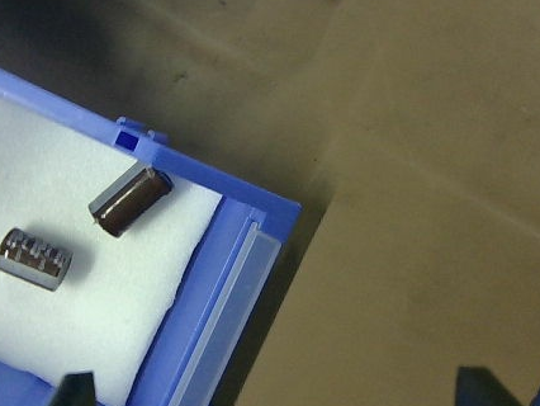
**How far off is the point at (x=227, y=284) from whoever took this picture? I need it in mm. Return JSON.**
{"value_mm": 372}

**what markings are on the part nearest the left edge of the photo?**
it has pale printed markings and a light grey stripe on a dark brown body.

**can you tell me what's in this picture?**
two dark brown capacitors with grey stripes lie on white padding in a blue plastic box, which sits on a brown cardboard-like surface.

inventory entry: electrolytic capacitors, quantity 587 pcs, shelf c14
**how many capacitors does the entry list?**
587 pcs

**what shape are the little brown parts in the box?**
short cylinders

